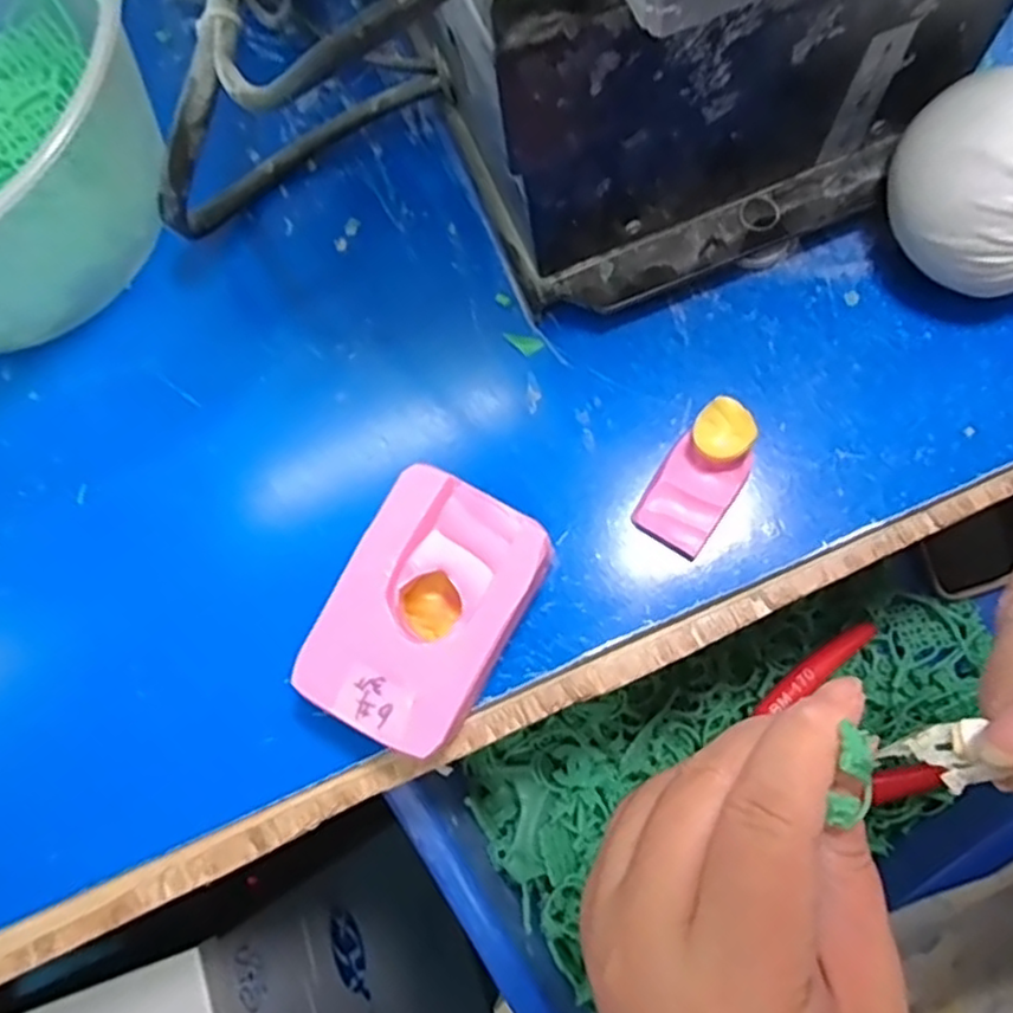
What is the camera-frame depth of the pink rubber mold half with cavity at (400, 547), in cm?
22.3
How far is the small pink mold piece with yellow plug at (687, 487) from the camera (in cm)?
23.7
